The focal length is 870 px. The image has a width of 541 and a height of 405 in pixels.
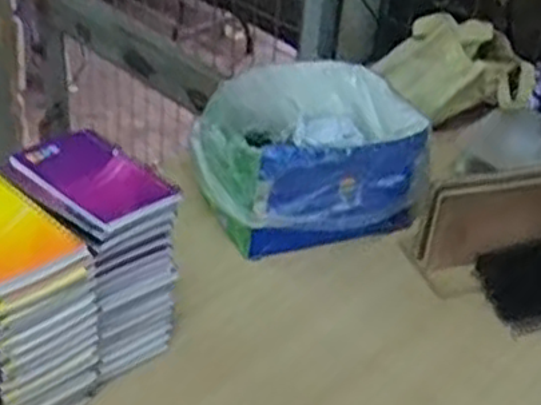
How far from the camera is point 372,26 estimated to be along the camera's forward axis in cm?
147.2

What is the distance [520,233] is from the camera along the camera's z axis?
108.5 centimetres

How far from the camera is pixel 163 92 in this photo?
205.3cm

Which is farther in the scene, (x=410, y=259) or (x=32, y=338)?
(x=410, y=259)

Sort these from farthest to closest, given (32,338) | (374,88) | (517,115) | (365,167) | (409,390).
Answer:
1. (517,115)
2. (374,88)
3. (365,167)
4. (409,390)
5. (32,338)

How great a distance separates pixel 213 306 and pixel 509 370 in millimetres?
315

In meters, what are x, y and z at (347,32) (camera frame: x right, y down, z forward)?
(0.134, -0.291, 1.510)

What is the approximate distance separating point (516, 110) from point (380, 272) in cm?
39.6

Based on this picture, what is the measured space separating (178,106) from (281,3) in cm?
46.7

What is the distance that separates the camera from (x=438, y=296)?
3.222ft

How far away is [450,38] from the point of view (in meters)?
1.252

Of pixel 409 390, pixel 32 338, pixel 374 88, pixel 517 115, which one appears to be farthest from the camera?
pixel 517 115

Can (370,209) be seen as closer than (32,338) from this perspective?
No

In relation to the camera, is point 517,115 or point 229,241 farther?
point 517,115

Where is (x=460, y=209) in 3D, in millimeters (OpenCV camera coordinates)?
(230, 8, 1051)

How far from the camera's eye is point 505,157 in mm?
1275

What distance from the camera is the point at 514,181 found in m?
1.028

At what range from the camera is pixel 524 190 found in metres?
1.036

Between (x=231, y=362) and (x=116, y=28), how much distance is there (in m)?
1.409

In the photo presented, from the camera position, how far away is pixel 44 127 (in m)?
2.567

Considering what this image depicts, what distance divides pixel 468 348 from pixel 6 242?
0.498 m

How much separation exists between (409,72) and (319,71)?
0.676 ft

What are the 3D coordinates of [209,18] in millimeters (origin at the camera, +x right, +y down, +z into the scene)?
(-129, -388, 1853)
